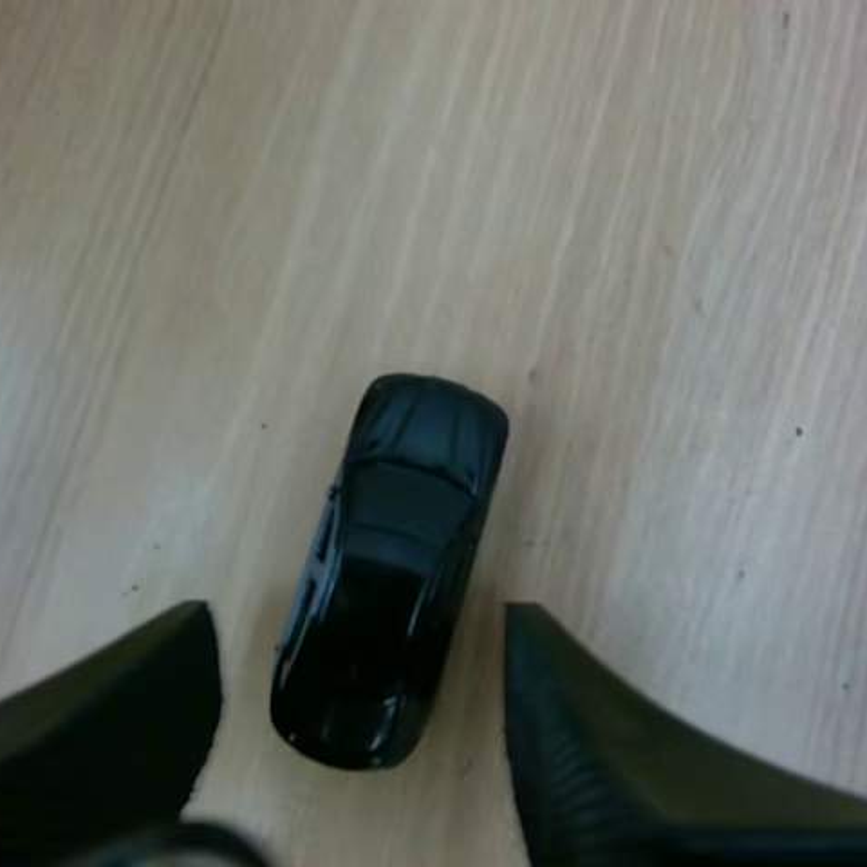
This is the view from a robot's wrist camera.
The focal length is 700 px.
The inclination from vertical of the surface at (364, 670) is 80 degrees.
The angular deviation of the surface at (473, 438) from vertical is 72 degrees.
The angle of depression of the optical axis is 83 degrees.
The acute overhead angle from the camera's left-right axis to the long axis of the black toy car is 73 degrees.
